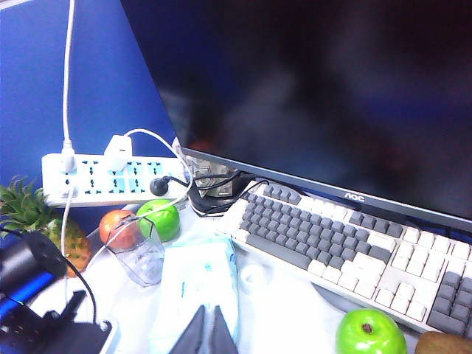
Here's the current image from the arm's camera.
Only counting the approach direction, the keyboard @ x=346, y=254 is forward of the fingertip plane by 30 cm.
To be in line with the light blue tissue pack @ x=198, y=283, the fingertips should slide 6 cm left.
Seen from the wrist camera, the keyboard @ x=346, y=254 is offset from the fingertips by 16 cm right.
The remaining forward travel before the fingers are even with the light blue tissue pack @ x=198, y=283 is 29 cm.
